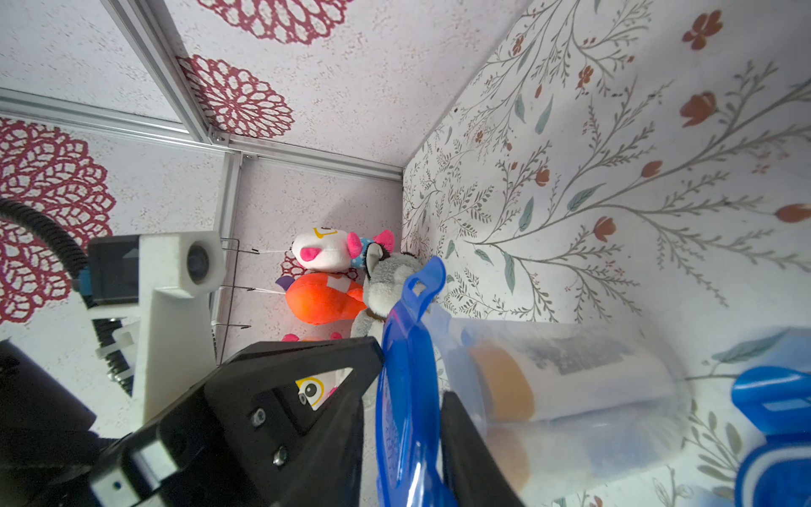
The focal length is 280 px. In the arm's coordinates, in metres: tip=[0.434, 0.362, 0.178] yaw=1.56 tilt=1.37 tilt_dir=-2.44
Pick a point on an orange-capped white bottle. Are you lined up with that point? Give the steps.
Orange-capped white bottle: at (566, 377)
Where the gripper would land if it went straight down: (527, 405)
Offset right in the picture ~ -0.005 m, ignoring height (the point only appears right of the landing spot because of the viewpoint)
Offset up in the picture ~ 0.010 m
Picture right, in the arm's axes = (cos(yaw), sin(yaw)) = (cos(1.56), sin(1.56)) = (0.011, 1.000)
Picture up, in the arm's axes = (-sin(yaw), cos(yaw)) = (-1.000, 0.011)
Move = offset right * picture right + offset up * picture up = -0.005 * (0.011, 1.000) + 0.010 * (-1.000, 0.011) = (-0.010, -0.005) m
Target = tip + move = (0.434, 0.362) + (-0.010, -0.005) = (0.424, 0.357) m
Length of the move = sqrt((-0.010)**2 + (-0.005)**2) = 0.011 m
Lined up (within 0.02 m)? 0.011 < 0.02, so yes
